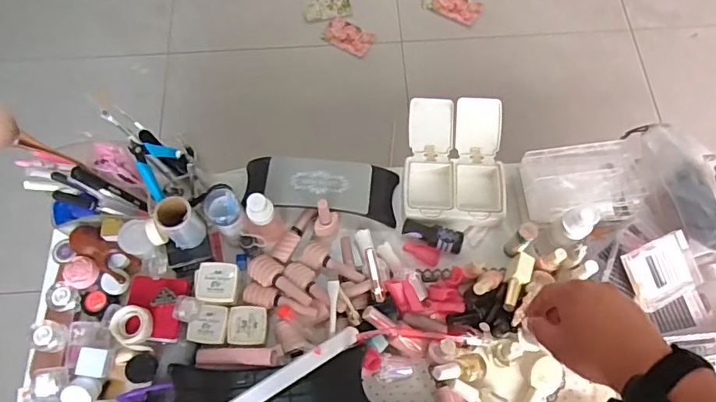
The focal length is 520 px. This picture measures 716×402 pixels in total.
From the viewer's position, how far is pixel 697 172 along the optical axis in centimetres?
64.6

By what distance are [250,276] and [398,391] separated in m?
0.236

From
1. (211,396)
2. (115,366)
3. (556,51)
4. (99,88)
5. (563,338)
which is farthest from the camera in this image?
(99,88)

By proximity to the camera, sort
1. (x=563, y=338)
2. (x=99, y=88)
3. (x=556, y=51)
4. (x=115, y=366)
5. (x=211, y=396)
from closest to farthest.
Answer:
(x=563, y=338) → (x=211, y=396) → (x=115, y=366) → (x=556, y=51) → (x=99, y=88)

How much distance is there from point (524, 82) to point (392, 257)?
1254 millimetres

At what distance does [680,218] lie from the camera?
656 millimetres

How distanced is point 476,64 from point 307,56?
570 mm

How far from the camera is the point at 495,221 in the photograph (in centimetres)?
69.3

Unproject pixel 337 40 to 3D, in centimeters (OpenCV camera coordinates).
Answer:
(-6.8, -53.0, 170.9)

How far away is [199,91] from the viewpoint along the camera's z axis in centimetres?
165.7

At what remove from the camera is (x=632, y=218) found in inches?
26.35

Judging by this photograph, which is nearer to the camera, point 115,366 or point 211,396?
point 211,396

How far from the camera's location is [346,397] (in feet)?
1.907

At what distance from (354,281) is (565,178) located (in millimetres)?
302

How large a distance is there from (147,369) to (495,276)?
44.1 centimetres

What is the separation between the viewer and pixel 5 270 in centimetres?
169.0

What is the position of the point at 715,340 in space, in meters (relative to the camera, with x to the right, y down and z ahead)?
(0.429, 0.167, 0.621)

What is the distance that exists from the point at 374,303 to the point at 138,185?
0.333m

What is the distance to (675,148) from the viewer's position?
2.188ft

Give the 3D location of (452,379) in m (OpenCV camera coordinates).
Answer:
(0.109, 0.206, 0.596)

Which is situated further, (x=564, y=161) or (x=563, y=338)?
(x=564, y=161)

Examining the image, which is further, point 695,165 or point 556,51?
point 556,51

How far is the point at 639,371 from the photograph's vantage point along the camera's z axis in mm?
403
